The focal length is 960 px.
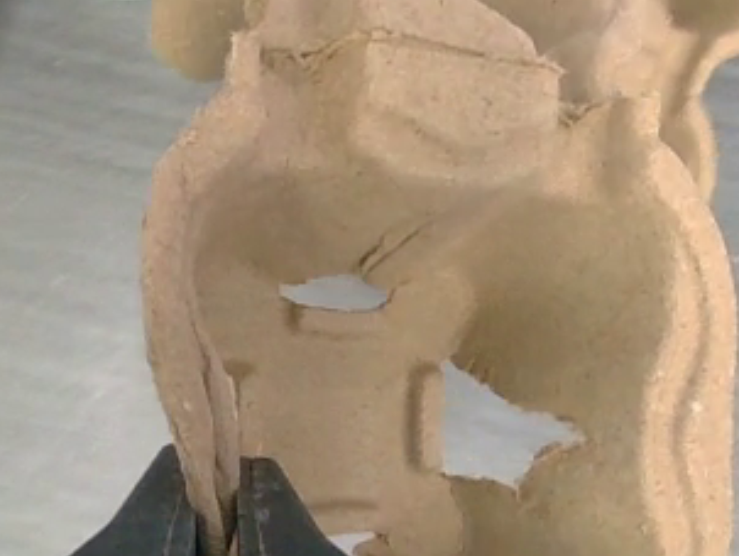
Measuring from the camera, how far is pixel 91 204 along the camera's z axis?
1.186ft

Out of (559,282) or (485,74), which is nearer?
(485,74)

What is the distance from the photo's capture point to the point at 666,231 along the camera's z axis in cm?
15.6

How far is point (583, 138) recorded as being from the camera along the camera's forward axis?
0.534ft

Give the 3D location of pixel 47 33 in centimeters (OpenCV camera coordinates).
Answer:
(-12.3, -9.3, 35.9)

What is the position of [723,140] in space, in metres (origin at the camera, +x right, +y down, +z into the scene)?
(0.138, -0.053, 0.408)

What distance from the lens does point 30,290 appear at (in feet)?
1.17

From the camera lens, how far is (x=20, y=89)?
1.172ft

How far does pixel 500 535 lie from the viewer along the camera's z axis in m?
0.18

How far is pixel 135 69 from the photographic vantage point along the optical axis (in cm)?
36.5

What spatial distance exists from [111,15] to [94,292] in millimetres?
105

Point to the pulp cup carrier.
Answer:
(475, 265)

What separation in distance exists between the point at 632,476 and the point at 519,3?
0.304 ft

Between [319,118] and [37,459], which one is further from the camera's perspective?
[37,459]

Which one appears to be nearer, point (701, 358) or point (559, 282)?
point (701, 358)

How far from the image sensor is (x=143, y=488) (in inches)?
4.69

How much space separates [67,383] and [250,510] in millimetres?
268
